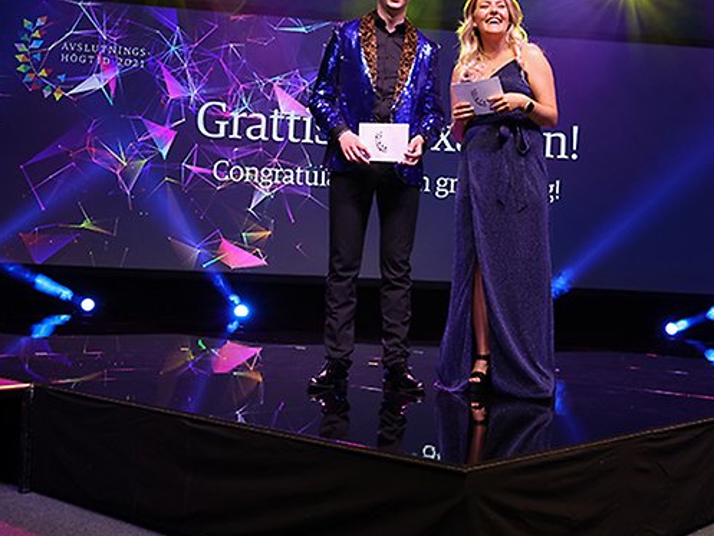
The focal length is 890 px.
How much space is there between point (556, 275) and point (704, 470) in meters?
4.60

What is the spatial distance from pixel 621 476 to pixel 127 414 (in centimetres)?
165

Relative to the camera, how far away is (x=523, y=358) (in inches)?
128

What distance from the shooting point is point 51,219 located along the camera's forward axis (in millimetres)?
7483

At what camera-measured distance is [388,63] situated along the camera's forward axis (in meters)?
3.43

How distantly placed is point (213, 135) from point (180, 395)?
4466mm

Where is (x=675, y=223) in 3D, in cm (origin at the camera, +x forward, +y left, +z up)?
(761, -281, 39)

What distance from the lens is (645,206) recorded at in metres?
7.60

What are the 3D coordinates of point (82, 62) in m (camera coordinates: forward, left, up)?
(7.46, 2.22, 1.68)

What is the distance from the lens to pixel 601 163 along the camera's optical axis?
7579 millimetres

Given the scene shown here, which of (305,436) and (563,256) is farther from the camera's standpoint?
(563,256)

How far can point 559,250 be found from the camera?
24.9 ft

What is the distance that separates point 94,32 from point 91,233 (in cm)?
165

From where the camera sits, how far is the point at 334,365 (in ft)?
11.7

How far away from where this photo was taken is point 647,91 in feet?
24.8

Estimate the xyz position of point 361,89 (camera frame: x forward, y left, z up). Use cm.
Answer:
(341, -2, 69)

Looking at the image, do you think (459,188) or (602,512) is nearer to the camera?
(602,512)

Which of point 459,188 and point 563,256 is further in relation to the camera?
point 563,256

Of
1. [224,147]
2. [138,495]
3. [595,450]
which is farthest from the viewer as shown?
[224,147]

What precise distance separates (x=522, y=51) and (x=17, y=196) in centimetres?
534

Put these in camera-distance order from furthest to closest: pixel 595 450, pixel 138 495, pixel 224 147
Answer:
pixel 224 147 > pixel 138 495 > pixel 595 450

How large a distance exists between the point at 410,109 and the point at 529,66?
49 cm

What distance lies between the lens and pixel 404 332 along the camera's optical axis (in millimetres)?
3519
